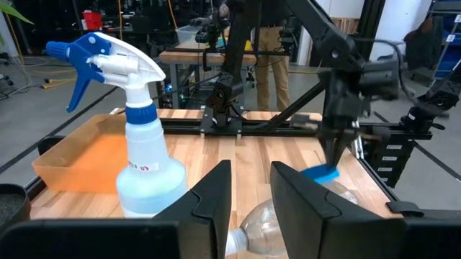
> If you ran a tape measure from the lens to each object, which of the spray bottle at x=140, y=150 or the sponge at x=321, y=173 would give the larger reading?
the sponge
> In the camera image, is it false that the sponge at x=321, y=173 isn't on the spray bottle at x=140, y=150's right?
yes
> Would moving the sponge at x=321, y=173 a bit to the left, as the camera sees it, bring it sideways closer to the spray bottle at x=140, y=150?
yes
